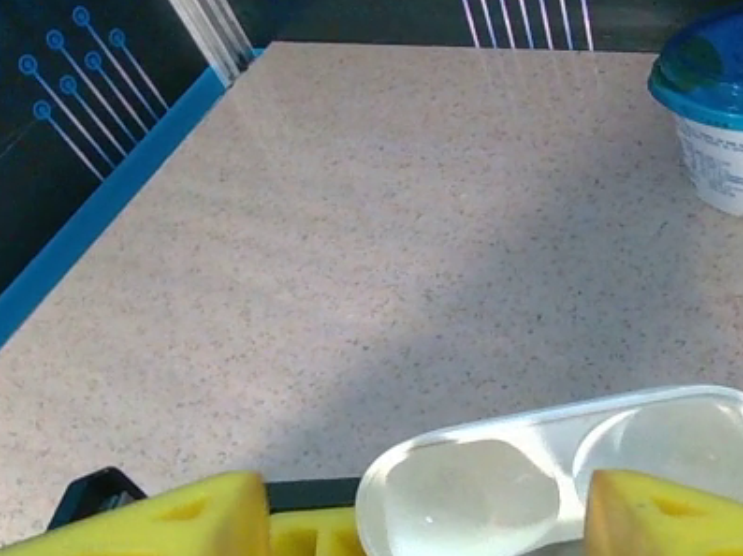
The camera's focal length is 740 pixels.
With respect to the gripper tips, the lateral displacement of the charging case at 564,483 is 19 millimeters to the right.
The forward offset of the charging case at 564,483 from the gripper's fingertips along the gripper's axis is 7 millimeters.
